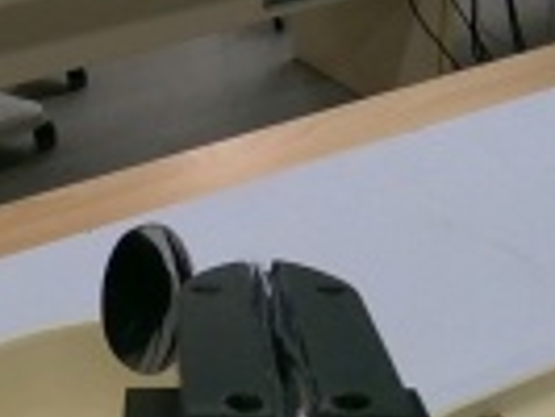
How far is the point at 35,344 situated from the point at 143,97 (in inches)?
75.04

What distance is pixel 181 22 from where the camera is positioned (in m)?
1.568

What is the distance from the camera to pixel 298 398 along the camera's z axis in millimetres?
84

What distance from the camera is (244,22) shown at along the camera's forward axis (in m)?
1.624

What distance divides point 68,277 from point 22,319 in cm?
3.6

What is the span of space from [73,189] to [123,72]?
5.892ft

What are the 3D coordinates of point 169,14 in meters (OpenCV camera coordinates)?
(-0.187, -0.325, 1.548)

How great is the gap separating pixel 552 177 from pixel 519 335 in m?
0.139

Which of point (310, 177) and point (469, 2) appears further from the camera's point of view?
point (469, 2)

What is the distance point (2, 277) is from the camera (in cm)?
42.7

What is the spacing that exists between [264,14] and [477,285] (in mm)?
1297

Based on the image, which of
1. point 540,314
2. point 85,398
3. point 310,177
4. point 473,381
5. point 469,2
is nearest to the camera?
point 85,398

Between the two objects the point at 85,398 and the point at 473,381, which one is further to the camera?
the point at 473,381

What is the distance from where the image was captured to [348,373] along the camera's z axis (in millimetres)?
85

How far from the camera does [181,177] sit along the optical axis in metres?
0.550

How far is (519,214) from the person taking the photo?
0.452 metres

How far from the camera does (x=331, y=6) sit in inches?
82.90

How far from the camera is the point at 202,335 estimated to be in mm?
93

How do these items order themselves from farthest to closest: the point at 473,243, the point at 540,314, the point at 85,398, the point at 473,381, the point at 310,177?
the point at 310,177 > the point at 473,243 > the point at 540,314 > the point at 473,381 > the point at 85,398

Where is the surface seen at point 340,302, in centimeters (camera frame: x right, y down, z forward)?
(0.7, 1.0, 10.1)

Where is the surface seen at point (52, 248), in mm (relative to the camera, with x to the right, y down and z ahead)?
(-114, 20, 447)

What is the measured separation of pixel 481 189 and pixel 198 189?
0.528 ft
